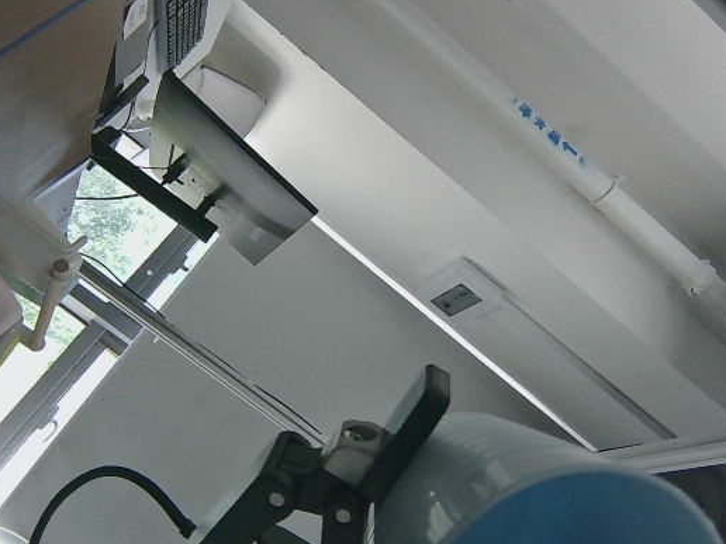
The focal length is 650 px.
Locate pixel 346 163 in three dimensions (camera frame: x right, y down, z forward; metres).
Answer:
(-0.066, -0.439, 2.641)

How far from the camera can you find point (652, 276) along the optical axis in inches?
107.24

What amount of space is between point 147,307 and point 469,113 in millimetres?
1632

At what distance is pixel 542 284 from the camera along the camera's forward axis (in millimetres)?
2632

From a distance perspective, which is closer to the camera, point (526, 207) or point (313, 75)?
point (313, 75)

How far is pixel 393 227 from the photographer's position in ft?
9.168

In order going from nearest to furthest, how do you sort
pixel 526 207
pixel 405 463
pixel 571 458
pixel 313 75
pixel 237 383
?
1. pixel 571 458
2. pixel 405 463
3. pixel 237 383
4. pixel 313 75
5. pixel 526 207

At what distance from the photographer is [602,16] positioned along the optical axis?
249.7cm

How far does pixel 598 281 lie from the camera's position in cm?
258.7

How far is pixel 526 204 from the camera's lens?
8.342 feet

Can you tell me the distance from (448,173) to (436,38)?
1.667 ft

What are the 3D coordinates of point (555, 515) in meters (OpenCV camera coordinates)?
(0.053, 0.068, 0.185)

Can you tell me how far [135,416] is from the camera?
2.408 m

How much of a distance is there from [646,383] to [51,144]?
101.35 inches

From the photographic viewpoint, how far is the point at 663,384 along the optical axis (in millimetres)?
2741

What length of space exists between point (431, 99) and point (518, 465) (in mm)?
2444

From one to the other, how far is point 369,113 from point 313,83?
241mm

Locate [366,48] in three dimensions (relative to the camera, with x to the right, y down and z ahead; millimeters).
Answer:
(13, -838, 2435)

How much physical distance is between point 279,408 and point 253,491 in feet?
3.847

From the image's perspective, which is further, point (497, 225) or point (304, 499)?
point (497, 225)

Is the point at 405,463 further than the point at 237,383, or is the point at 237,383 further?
the point at 237,383

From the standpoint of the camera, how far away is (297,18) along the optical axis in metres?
2.350

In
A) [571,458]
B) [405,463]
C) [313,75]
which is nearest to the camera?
[571,458]
